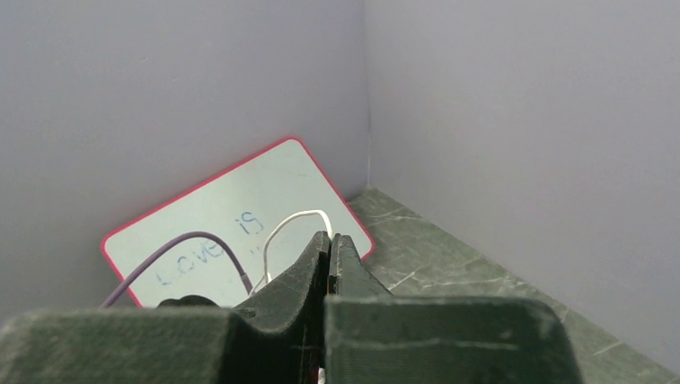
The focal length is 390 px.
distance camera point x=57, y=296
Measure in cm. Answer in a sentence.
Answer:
The estimated depth of point x=57, y=296 from the camera is 67.5 cm.
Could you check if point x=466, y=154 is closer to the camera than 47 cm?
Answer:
no
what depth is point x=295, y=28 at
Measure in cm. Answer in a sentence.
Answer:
From the look of it, point x=295, y=28 is 74.2 cm from the camera.
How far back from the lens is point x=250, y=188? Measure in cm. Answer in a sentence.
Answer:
Point x=250, y=188 is at a depth of 76.7 cm.
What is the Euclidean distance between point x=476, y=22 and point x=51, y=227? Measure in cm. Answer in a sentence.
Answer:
Measured point to point, point x=476, y=22 and point x=51, y=227 are 76.0 cm apart.
